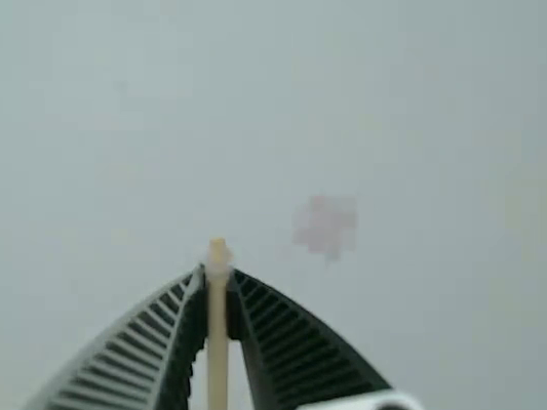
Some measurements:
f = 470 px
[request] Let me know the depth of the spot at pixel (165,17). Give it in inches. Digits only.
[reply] 12.3
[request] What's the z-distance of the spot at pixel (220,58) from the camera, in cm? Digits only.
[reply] 31.9
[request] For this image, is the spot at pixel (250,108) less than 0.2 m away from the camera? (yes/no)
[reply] No
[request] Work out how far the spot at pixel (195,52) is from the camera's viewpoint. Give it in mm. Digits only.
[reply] 317
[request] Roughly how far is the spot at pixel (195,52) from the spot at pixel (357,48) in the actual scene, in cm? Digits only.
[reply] 11.4
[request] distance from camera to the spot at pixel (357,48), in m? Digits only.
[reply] 0.331
